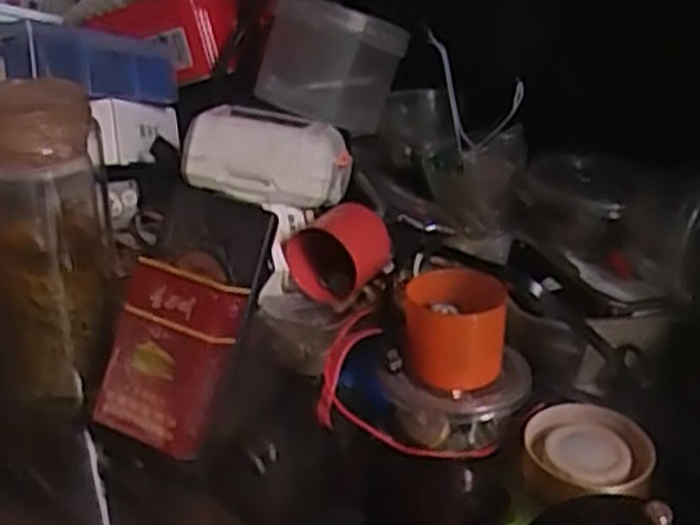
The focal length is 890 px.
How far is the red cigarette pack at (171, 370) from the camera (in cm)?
43.7
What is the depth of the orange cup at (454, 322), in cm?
46.9
